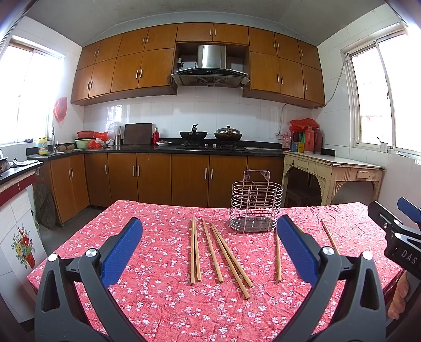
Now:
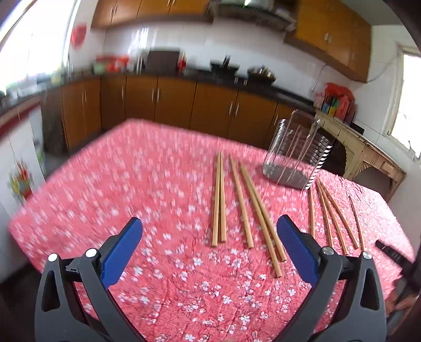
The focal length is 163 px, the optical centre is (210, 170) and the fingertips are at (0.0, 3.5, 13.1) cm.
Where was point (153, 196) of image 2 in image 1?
[144, 257]
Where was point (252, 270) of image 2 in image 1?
[224, 296]
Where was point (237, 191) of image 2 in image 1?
[209, 245]
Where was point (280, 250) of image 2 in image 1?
[247, 280]
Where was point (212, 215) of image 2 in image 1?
[190, 265]
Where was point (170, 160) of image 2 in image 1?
[154, 231]
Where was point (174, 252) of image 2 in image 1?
[164, 290]
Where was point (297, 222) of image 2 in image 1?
[263, 257]
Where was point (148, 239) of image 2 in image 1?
[145, 284]
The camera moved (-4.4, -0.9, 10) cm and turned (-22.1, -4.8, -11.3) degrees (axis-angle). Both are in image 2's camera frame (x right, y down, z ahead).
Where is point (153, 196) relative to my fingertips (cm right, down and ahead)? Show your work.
In image 1: (144, 257)
Lens distortion: too large to triangulate
Depth by eye ≈ 25.5 cm
Right of the camera ≈ -9.4 cm
Down from the camera ≈ 4.3 cm
Offset = (right, down, depth) − fingertips = (-9.4, 4.3, 25.5) − (0.0, 3.5, 13.1) = (-9.4, 0.8, 12.4) cm
Between the fingers? no
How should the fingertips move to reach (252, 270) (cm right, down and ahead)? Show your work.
In image 1: (224, 296)
Lens distortion: too large to triangulate
Depth by eye ≈ 17.9 cm
Right of the camera ≈ 5.5 cm
Down from the camera ≈ 13.0 cm
Offset = (right, down, depth) − fingertips = (5.5, 13.0, 17.9) − (0.0, 3.5, 13.1) = (5.5, 9.5, 4.8) cm
Between the fingers? no
